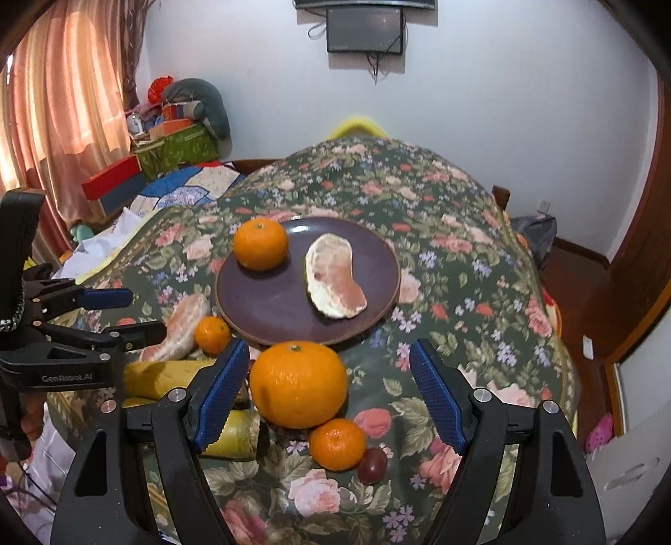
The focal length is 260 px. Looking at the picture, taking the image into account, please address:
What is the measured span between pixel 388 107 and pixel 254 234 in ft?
4.373

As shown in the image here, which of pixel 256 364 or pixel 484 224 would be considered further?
pixel 484 224

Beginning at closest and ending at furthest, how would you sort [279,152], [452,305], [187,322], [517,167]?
[187,322] < [452,305] < [517,167] < [279,152]

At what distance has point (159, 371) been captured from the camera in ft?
0.521

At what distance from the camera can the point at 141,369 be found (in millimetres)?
157

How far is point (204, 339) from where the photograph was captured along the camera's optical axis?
0.202 meters

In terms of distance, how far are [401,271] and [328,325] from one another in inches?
4.30

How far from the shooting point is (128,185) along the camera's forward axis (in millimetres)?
841

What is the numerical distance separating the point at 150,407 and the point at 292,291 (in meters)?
0.206

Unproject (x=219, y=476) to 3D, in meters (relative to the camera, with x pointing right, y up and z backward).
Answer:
(-0.074, -0.135, -0.127)

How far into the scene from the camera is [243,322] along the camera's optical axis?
228 millimetres

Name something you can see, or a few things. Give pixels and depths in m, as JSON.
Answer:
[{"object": "small tangerine", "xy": [212, 334], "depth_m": 0.203}, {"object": "dark plum-like fruit", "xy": [373, 465], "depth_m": 0.131}, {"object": "pomelo wedge", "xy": [333, 281], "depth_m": 0.248}, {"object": "floral cloth", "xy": [440, 260], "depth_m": 0.293}, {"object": "peeled pomelo segment", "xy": [178, 327], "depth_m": 0.207}, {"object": "purple plate", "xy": [273, 310], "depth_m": 0.249}]

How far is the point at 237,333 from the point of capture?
0.761 ft

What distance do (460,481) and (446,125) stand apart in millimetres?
1537

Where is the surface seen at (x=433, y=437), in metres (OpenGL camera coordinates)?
(0.081, -0.122, -0.159)

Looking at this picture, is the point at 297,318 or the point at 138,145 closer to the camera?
the point at 297,318

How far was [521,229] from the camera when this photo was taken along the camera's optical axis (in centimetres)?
104.6

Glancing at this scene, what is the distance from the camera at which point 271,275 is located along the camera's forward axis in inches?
11.22
